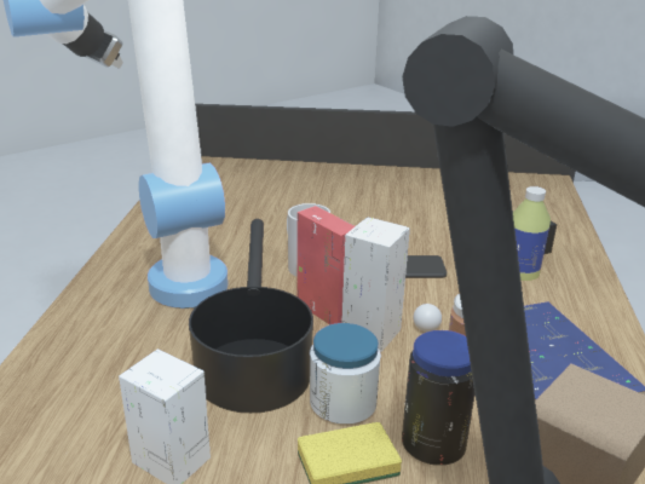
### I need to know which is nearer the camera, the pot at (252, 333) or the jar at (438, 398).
jar

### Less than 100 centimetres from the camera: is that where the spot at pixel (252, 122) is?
no

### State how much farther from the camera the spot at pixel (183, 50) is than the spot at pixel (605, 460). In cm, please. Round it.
27

